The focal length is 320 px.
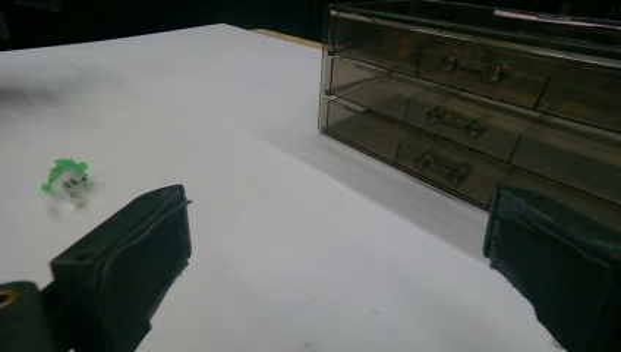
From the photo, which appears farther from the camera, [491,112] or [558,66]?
[491,112]

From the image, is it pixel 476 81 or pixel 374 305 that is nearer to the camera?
pixel 374 305

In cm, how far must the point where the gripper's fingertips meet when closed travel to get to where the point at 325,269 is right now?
6.9

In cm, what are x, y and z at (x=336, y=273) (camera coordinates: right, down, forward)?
(1.4, 5.1, 16.5)

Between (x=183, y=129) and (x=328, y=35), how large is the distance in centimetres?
15.3

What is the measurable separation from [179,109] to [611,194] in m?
0.342

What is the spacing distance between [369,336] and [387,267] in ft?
0.132

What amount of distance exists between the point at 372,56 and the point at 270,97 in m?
0.163

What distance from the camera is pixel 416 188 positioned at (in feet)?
0.743

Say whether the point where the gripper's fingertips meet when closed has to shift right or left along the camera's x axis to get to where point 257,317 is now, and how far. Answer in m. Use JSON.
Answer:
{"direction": "left", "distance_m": 0.033}

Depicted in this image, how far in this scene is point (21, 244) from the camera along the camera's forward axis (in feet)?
0.576

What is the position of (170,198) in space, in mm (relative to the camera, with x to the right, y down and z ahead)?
(-35, 6, 81)

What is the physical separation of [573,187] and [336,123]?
166mm

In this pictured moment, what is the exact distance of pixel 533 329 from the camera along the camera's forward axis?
0.466ft

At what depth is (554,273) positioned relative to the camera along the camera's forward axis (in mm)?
69

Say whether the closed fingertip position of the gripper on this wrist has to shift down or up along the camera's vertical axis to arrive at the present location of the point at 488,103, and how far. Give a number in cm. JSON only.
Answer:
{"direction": "up", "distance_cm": 4.9}

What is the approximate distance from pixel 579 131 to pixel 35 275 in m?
0.284

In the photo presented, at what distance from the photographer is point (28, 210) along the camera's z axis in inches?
7.78

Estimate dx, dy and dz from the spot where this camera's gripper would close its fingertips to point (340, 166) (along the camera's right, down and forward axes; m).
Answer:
(0.015, -0.014, 0.135)

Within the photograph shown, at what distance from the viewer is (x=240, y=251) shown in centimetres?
17.6

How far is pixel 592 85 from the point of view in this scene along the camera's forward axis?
0.152 m

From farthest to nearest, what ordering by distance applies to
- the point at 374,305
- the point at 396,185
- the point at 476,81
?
1. the point at 396,185
2. the point at 476,81
3. the point at 374,305

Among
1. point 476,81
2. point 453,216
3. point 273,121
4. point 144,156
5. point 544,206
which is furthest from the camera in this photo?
point 273,121

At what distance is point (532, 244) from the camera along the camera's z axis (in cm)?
7.5

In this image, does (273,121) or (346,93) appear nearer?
(346,93)

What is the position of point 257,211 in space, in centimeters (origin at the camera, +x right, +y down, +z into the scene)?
(-3.3, 2.3, 20.2)

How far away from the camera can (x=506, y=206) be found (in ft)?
0.272
